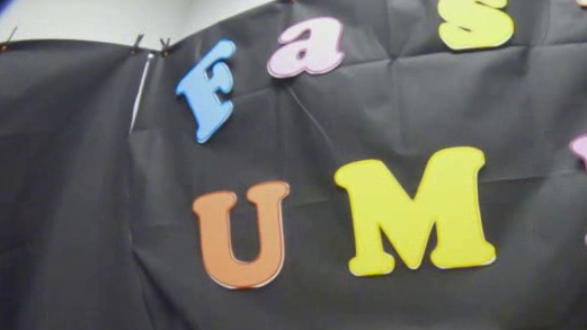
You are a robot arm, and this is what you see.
**Question:** How far from the camera would you say point 163,244 is in inches?
**Answer:** ~43.8 inches

**Question:** Less than 37 inches between the lens and point 526,114?
**Answer:** yes

**Question:** By how much does the camera's distance to point 312,10 exceed its distance to point 390,256 in inches?
**Answer:** ~14.3 inches

**Question:** From the camera's point of view, which is nearer: point 172,253 or point 275,206?
**Answer:** point 275,206

**Question:** how far point 390,256 from point 312,10
I need it in inches.
**Answer:** ~36.8 inches

**Question:** What's the depth of point 448,122 in this frame in inches?
**Answer:** ~31.3 inches

